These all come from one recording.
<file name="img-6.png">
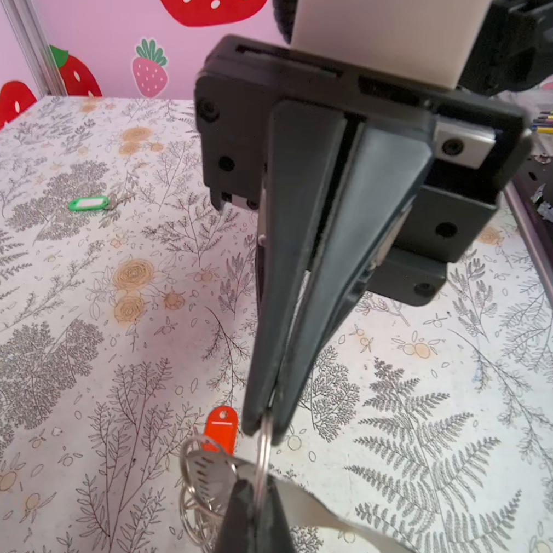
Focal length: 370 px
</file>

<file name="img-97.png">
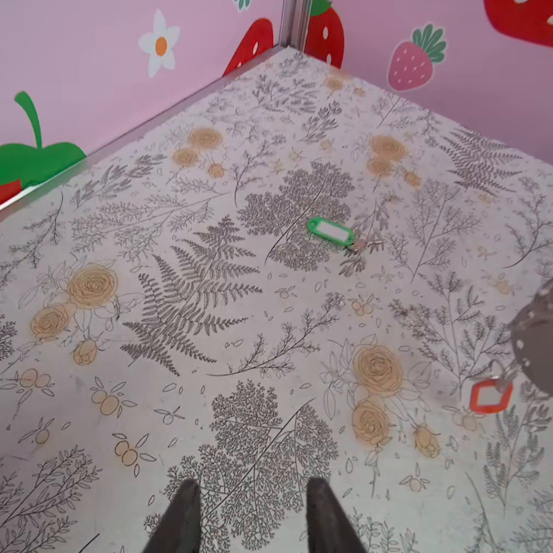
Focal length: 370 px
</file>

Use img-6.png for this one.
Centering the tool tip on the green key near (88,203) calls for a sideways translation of 19.1 centimeters left.
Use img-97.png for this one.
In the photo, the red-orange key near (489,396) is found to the right of the gripper.
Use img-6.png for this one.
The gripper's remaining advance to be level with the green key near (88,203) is 36.9 centimeters.
